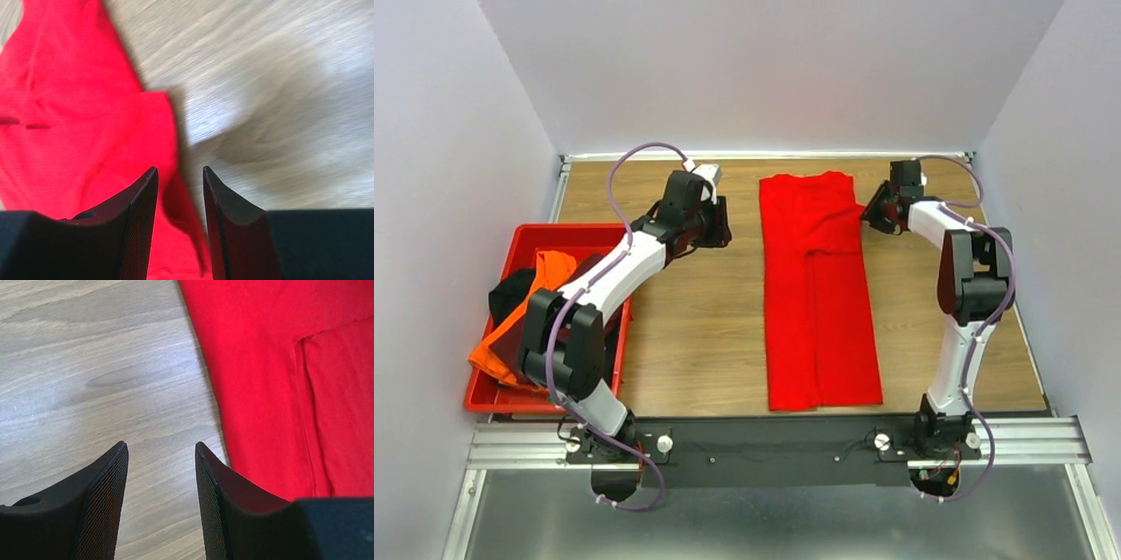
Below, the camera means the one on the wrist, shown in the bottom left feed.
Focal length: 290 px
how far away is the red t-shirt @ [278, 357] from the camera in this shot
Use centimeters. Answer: 31.3 centimeters
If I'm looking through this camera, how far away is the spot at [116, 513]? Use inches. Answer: 4.5 inches
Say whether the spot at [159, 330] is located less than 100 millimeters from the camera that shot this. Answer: no
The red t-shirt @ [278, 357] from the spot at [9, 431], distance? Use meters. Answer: 0.278 meters
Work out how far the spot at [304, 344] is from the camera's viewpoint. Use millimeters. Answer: 323 millimeters
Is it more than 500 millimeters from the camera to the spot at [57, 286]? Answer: no
